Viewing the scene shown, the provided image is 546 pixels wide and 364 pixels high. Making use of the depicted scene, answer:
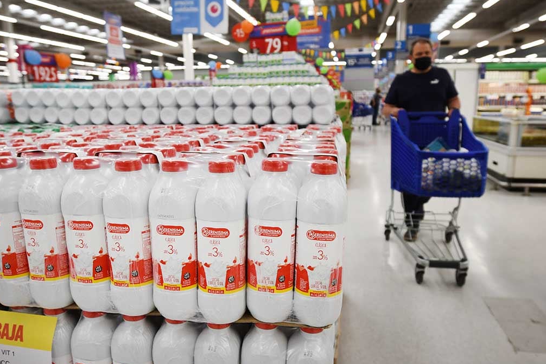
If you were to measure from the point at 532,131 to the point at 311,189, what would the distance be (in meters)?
5.54

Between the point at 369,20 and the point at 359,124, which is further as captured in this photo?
the point at 369,20

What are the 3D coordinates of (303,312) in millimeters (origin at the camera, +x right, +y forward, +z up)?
(103, 1291, -446)

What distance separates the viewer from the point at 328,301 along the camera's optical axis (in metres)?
1.27

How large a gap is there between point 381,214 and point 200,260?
12.6 ft

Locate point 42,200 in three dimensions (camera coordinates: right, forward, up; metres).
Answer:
(-0.81, 1.34, -0.07)

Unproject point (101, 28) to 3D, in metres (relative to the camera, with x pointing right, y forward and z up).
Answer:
(-8.86, 19.74, 7.92)

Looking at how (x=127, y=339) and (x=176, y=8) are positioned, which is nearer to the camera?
(x=127, y=339)

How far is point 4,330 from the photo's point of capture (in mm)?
1502

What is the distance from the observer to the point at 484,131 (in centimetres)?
686

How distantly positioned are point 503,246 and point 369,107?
45.7 ft

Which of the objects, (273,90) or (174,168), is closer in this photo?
(174,168)

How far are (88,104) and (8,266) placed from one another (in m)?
3.81

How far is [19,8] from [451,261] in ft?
62.1

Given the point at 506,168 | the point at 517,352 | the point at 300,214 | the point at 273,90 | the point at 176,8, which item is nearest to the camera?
the point at 300,214

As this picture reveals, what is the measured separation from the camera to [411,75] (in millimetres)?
3582

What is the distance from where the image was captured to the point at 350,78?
26660 mm

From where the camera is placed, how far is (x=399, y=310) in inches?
102

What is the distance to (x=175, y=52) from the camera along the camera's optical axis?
27.6 meters

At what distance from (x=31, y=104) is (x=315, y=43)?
1069 cm

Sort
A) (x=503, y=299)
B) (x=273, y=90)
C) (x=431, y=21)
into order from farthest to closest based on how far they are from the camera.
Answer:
1. (x=431, y=21)
2. (x=273, y=90)
3. (x=503, y=299)

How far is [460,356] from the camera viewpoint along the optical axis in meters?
2.12

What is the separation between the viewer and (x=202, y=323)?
4.89ft
